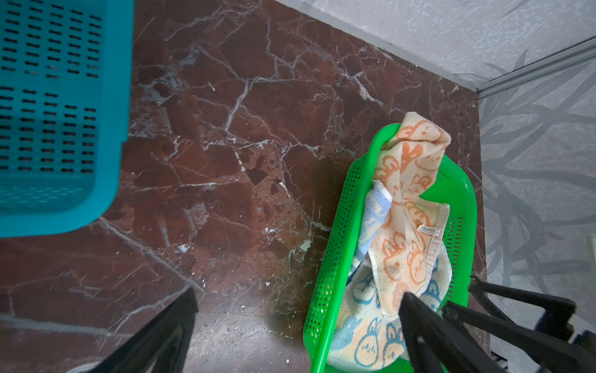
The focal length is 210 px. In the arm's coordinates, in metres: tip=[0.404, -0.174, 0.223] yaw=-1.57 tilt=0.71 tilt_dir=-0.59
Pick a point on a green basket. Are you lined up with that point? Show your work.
Green basket: at (452, 191)
Where the gripper would land, going straight down: (225, 242)
Offset right in the picture: about 0.392 m
Offset up in the picture: about 0.074 m
Picture right, in the arm's axes = (cos(yaw), sin(yaw)) = (cos(-1.57), sin(-1.57)) = (0.001, -1.000)
Picture up, in the arm's axes = (-sin(yaw), cos(yaw)) = (1.000, 0.001)
Move = offset right * picture right + offset up * picture up = 0.392 * (0.001, -1.000) + 0.074 * (1.000, 0.001) = (0.074, -0.392) m
New position = tip + move = (0.404, -0.174) + (0.074, -0.392) = (0.478, -0.566) m
Distance to move = sqrt(0.074^2 + (-0.392)^2) = 0.399 m
Lined up (within 0.02 m)? 0.399 >= 0.02, so no
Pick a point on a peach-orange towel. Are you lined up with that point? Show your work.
Peach-orange towel: at (404, 245)
Where the gripper would land, going straight down: (225, 242)
Offset right in the picture: about 0.208 m
Offset up in the picture: about -0.002 m
Picture right, in the arm's axes = (cos(yaw), sin(yaw)) = (cos(-1.57), sin(-1.57)) = (0.001, -1.000)
Picture up, in the arm's axes = (-sin(yaw), cos(yaw)) = (1.000, 0.001)
Move = offset right * picture right + offset up * picture up = 0.208 * (0.001, -1.000) + (-0.002) * (1.000, 0.001) = (-0.002, -0.208) m
New position = tip + move = (0.404, -0.174) + (-0.002, -0.208) = (0.402, -0.382) m
Distance to move = sqrt((-0.002)^2 + (-0.208)^2) = 0.208 m
Lined up (within 0.02 m)? 0.208 >= 0.02, so no
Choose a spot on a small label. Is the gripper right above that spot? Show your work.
Small label: at (433, 231)
Where the gripper would land, going straight down: (225, 242)
Offset right in the picture: about 0.368 m
Offset up in the picture: about 0.004 m
Picture right, in the arm's axes = (cos(yaw), sin(yaw)) = (cos(-1.57), sin(-1.57)) = (0.001, -1.000)
Picture up, in the arm's axes = (-sin(yaw), cos(yaw)) = (1.000, 0.001)
Move = offset right * picture right + offset up * picture up = 0.368 * (0.001, -1.000) + 0.004 * (1.000, 0.001) = (0.004, -0.368) m
New position = tip + move = (0.404, -0.174) + (0.004, -0.368) = (0.408, -0.542) m
Distance to move = sqrt(0.004^2 + (-0.368)^2) = 0.368 m
Lined up (within 0.02 m)? 0.368 >= 0.02, so no
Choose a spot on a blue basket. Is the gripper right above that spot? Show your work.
Blue basket: at (65, 42)
Where the gripper would land, going straight down: (225, 242)
Offset right in the picture: about -0.172 m
Offset up in the picture: about 0.207 m
Picture right, in the arm's axes = (cos(yaw), sin(yaw)) = (cos(-1.57), sin(-1.57)) = (0.001, -1.000)
Picture up, in the arm's axes = (-sin(yaw), cos(yaw)) = (1.000, 0.001)
Move = offset right * picture right + offset up * picture up = -0.172 * (0.001, -1.000) + 0.207 * (1.000, 0.001) = (0.207, 0.172) m
New position = tip + move = (0.404, -0.174) + (0.207, 0.172) = (0.611, -0.002) m
Distance to move = sqrt(0.207^2 + 0.172^2) = 0.269 m
Lined up (within 0.02 m)? 0.269 >= 0.02, so no
